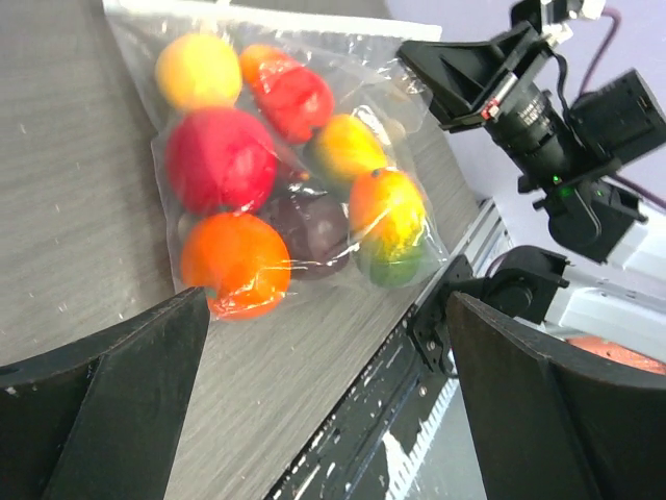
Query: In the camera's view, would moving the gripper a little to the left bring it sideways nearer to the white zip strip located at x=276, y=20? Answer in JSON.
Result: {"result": "yes"}
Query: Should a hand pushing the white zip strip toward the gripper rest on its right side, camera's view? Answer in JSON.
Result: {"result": "no"}
